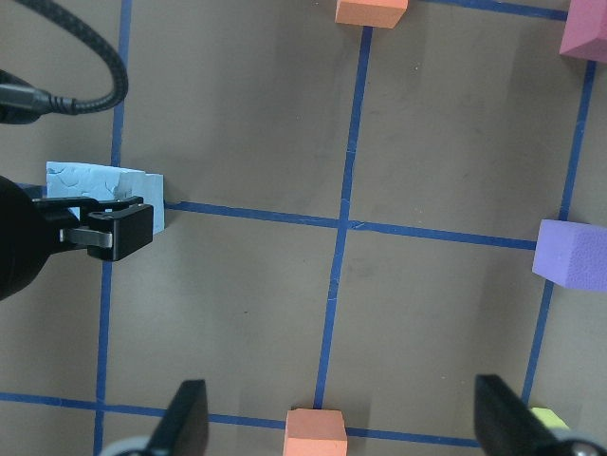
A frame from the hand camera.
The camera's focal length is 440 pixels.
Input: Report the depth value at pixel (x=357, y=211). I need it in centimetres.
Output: 47 centimetres.
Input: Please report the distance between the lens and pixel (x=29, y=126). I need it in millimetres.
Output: 454 millimetres.
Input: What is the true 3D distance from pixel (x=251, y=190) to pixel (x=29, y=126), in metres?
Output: 0.24 metres.
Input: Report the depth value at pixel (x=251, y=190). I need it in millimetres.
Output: 467 millimetres.
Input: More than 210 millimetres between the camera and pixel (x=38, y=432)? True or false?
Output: True.
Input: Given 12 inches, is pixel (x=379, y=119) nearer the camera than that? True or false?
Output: False.
